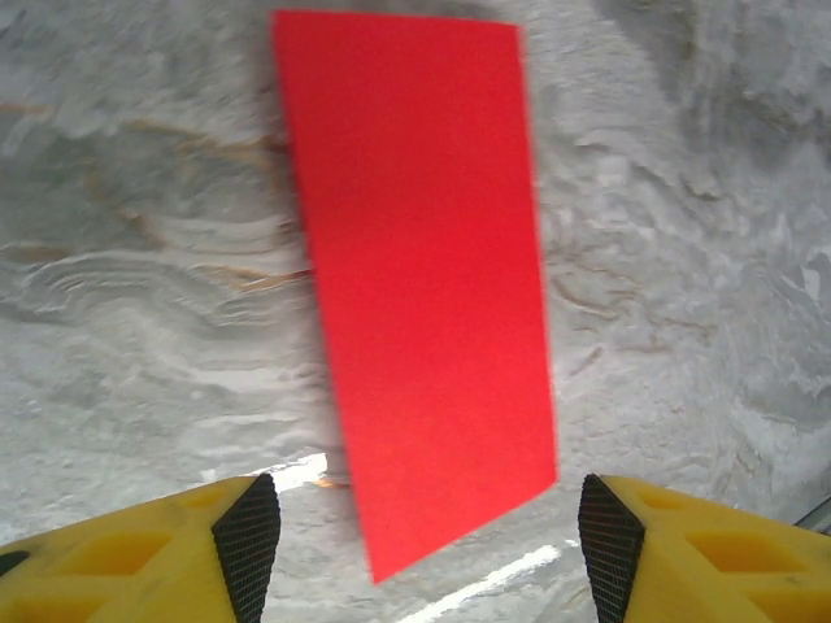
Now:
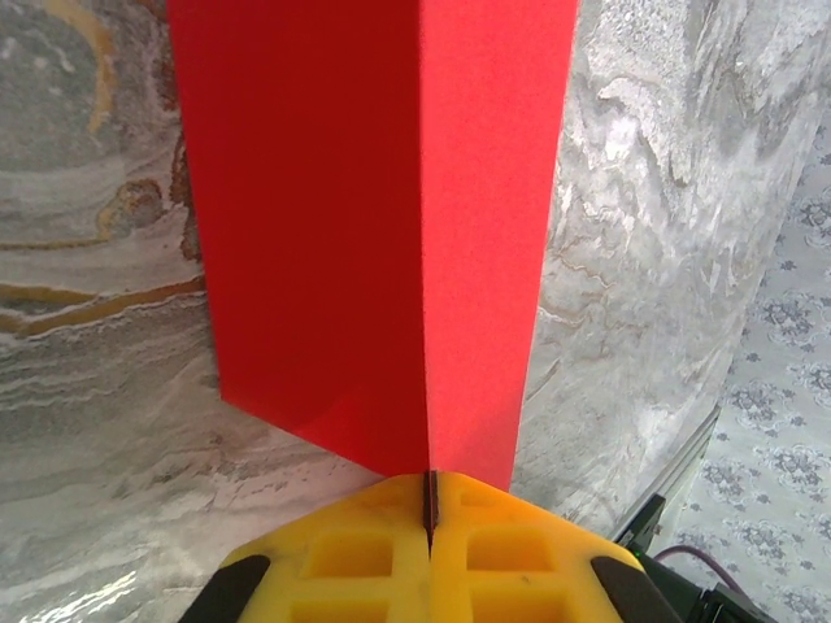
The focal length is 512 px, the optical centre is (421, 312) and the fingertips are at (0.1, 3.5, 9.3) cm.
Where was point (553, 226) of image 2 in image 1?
[559, 238]
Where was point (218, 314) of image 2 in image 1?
[323, 283]
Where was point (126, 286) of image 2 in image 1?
[283, 271]
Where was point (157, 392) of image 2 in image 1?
[298, 326]
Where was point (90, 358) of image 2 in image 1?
[268, 304]
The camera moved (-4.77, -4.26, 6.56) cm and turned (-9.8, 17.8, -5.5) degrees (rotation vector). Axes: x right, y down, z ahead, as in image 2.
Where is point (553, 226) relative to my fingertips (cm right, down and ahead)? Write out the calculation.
Match in image 1: (559, 238)
Lens distortion: small
Corrected for the turn = (559, 238) rotated by (9.8, -17.8, 5.5) degrees = (409, 156)
Disparity in x = 409 - 553 = -144 px
Pixels from centre = 409 - 421 = -12 px
Depth = (focal length * move right - pixels from centre * move ahead) / disparity = (512 * (-4.77) - (-12) * 6.56) / (-144) = (-2442.24 - (-78.72)) / (-144) = -2363.52 / (-144) = 16.4 cm
Right of the camera = (x - centre x) * depth / focal length = (553 - 421) * 16.4 / 512 = 4.2 cm
Down from the camera = (y - centre y) * depth / focal length = (226 - 312) * 16.4 / 512 = -2.8 cm
From the fingertips = (right, down, depth) - fingertips = (4.2, -2.8, 16.4) - (0.1, 3.5, 9.3) = (4.1, -6.3, 7.1) cm
Would closing now pinch that exact spot? no
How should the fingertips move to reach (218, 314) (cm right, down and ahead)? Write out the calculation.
Match in image 1: (323, 283)
Lens distortion: small
Corrected for the turn = (323, 283) rotated by (9.8, -17.8, 5.5) degrees = (144, 165)
Disparity in y = 165 - 314 = -149 px
Pixels from centre = 165 - 312 = -147 px
Depth = (focal length * move down - pixels from centre * move ahead) / disparity = (512 * (-4.26) - (-147) * 6.56) / (-149) = (-2181.12 - (-964.32)) / (-149) = -1216.8 / (-149) = 8.2 cm
Right of the camera = (x - centre x) * depth / focal length = (218 - 421) * 8.2 / 512 = -3.3 cm
Down from the camera = (y - centre y) * depth / focal length = (314 - 312) * 8.2 / 512 = 0.0 cm
From the fingertips = (right, down, depth) - fingertips = (-3.3, 0.0, 8.2) - (0.1, 3.5, 9.3) = (-3.4, -3.5, -1.1) cm
Would closing now pinch that exact spot? no
